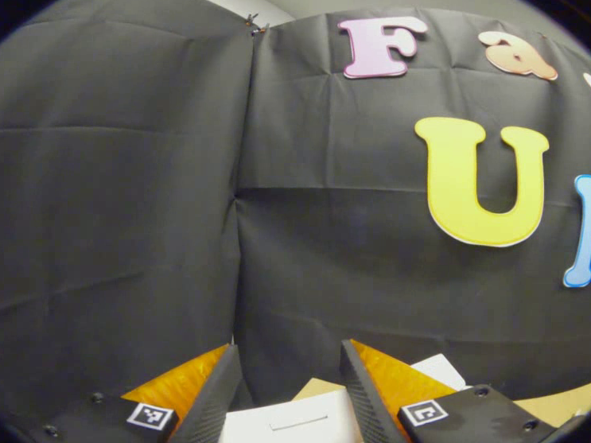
farther-by point column 351, row 229 vs point column 460, row 188	4.7 inches
farther-by point column 460, row 301 vs point column 84, row 171	3.1 inches
